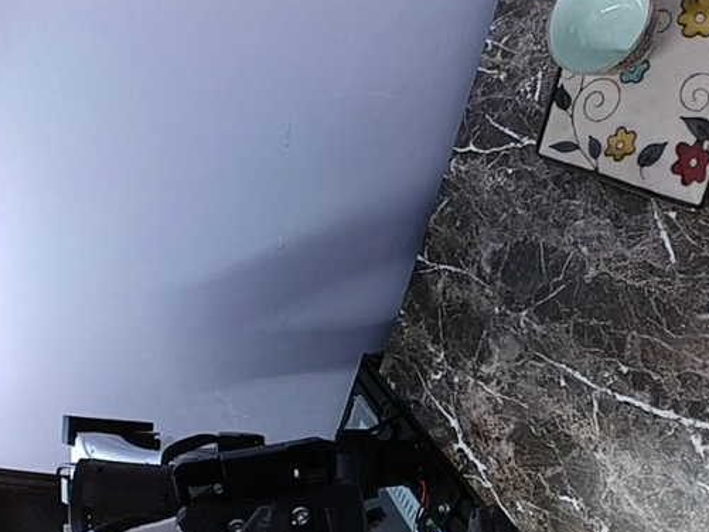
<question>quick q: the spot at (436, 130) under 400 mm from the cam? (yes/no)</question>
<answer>No.</answer>
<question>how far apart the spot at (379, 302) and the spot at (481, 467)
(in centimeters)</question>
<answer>32.2 cm.</answer>
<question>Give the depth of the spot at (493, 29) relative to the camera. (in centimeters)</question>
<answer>59.3 cm.</answer>
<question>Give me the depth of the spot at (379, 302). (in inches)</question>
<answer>29.7 in.</answer>
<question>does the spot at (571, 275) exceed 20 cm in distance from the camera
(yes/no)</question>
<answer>Yes.</answer>
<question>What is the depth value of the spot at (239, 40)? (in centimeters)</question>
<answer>55.0 cm.</answer>
